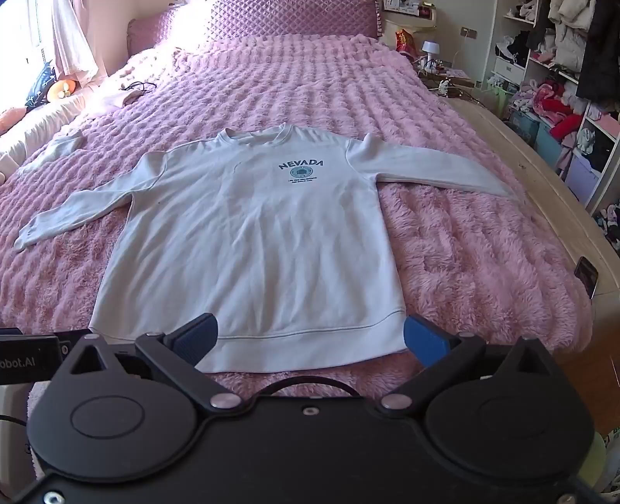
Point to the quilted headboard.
(291, 15)
